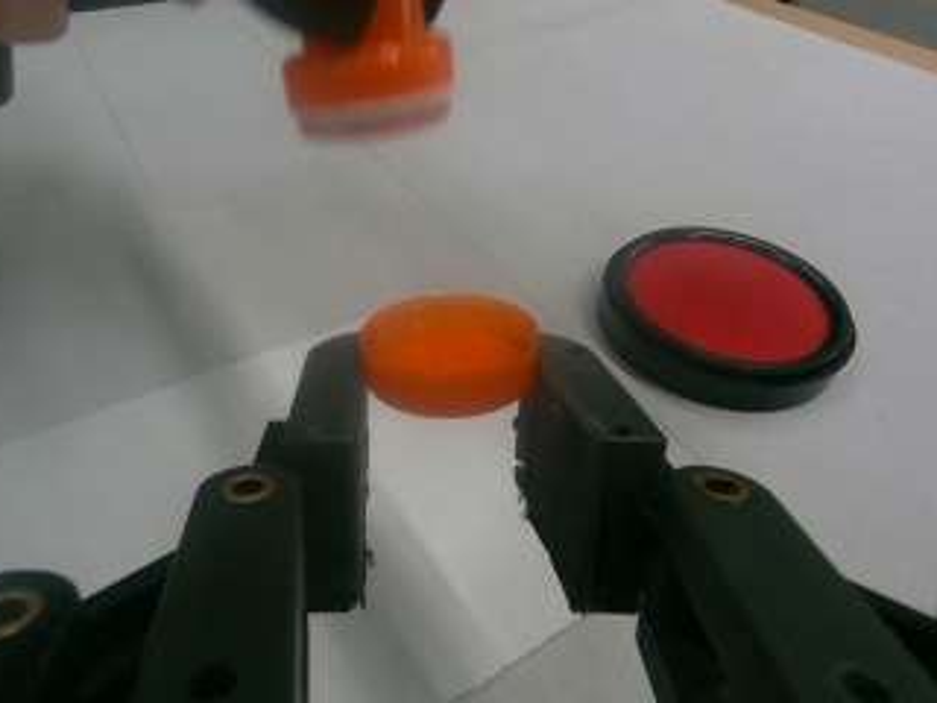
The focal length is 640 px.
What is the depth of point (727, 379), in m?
0.164
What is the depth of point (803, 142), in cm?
27.7
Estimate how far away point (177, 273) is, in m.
0.213
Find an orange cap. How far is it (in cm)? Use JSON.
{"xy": [370, 86], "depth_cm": 8.8}
